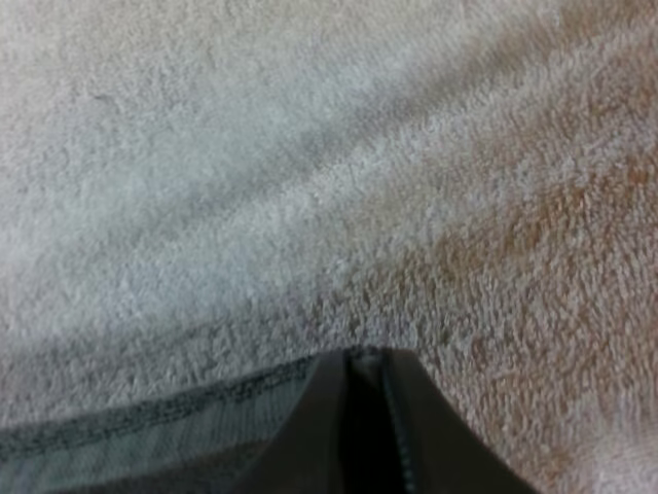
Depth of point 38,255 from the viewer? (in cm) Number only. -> 26.7
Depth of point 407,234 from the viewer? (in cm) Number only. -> 21.0
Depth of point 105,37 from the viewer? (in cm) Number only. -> 26.3
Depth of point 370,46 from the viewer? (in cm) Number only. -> 22.0
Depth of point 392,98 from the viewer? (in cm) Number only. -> 21.6
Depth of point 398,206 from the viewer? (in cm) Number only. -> 21.2
